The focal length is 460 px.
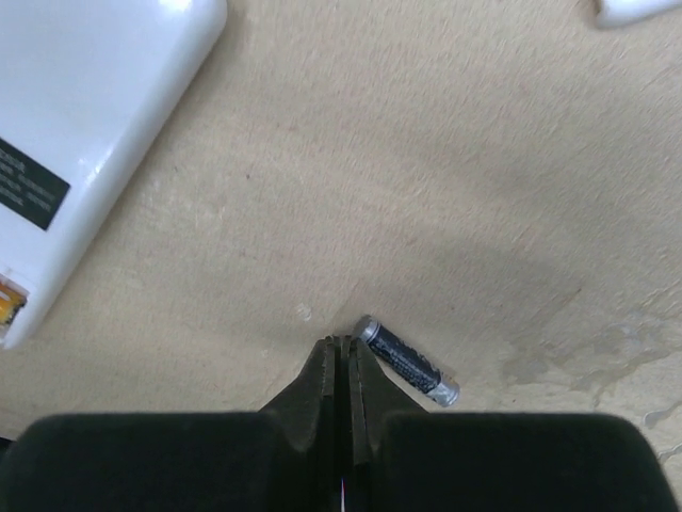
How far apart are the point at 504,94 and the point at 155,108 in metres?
0.095

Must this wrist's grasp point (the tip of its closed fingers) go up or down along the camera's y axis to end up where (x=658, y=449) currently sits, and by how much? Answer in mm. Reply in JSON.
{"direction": "down", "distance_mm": 46}

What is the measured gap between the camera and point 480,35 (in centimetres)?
12.5

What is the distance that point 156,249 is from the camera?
0.151m

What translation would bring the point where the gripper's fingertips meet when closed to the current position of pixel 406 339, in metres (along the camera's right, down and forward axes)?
(0.022, 0.001, 0.012)

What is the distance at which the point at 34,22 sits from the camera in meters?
0.111

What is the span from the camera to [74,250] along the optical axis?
138 mm

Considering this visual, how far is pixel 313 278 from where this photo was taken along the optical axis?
15.3cm

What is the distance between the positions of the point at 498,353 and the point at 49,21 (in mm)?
161

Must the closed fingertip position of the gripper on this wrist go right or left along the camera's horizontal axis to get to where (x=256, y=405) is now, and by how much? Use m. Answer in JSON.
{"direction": "left", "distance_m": 0.032}

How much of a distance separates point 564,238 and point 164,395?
150mm

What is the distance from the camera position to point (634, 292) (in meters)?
0.150

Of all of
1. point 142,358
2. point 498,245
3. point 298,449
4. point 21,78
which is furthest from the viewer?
point 142,358

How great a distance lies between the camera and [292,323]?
15.9cm

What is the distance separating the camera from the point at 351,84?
0.131 meters

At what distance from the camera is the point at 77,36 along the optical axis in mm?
112

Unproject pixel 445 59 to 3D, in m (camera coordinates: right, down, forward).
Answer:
(0.029, -0.054, 0.127)

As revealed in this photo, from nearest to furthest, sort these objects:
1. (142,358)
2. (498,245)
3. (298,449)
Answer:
(298,449)
(498,245)
(142,358)

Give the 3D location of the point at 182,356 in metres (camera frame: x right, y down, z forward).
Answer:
(-0.056, 0.036, 0.166)

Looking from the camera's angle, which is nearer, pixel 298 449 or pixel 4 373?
pixel 298 449

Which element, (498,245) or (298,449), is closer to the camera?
(298,449)

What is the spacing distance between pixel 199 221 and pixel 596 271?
0.128 meters

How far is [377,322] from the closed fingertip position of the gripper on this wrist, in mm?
15

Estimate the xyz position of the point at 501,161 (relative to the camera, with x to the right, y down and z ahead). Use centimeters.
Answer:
(4.8, -2.8, 13.7)

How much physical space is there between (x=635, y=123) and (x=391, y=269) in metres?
0.083

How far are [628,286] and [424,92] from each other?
3.63 inches
